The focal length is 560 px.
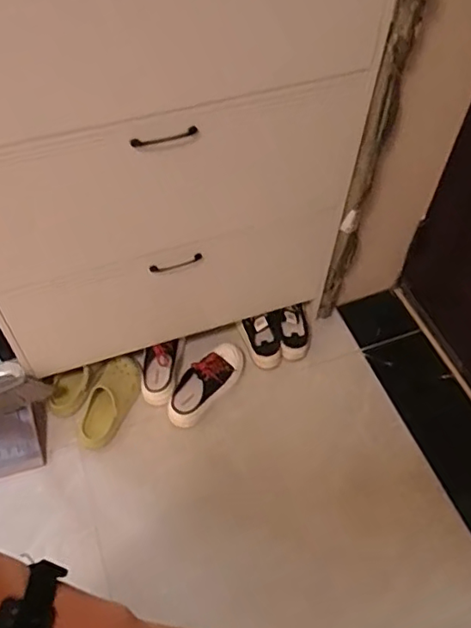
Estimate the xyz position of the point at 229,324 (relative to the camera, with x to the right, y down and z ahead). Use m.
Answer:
(-0.017, 0.024, 1.500)

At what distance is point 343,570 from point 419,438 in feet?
1.439

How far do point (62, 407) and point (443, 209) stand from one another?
3.494ft

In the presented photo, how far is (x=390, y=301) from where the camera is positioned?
163.7 cm

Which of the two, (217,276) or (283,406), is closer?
(217,276)

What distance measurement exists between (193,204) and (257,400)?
0.602m

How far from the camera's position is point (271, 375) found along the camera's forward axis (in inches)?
58.76

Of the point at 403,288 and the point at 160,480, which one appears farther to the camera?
the point at 403,288

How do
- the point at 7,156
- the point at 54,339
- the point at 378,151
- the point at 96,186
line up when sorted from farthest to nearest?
the point at 54,339 → the point at 378,151 → the point at 96,186 → the point at 7,156

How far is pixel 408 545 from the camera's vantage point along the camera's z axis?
51.02 inches

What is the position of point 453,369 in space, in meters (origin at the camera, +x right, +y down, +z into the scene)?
(0.563, 0.140, 1.505)

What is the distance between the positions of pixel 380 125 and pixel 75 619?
94.9 cm

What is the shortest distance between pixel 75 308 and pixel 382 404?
2.684 feet

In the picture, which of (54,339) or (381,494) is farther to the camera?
(381,494)

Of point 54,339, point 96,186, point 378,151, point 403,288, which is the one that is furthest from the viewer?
point 403,288

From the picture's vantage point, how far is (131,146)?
2.964ft

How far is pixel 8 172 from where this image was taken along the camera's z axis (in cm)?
87.9

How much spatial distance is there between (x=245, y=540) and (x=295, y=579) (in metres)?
0.127

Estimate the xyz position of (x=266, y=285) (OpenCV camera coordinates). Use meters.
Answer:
(0.072, -0.071, 1.346)

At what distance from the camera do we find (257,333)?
59.36 inches

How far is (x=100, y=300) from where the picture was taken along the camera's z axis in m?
1.185

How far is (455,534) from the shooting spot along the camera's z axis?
51.24 inches

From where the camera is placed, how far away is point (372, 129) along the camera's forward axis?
3.442 ft
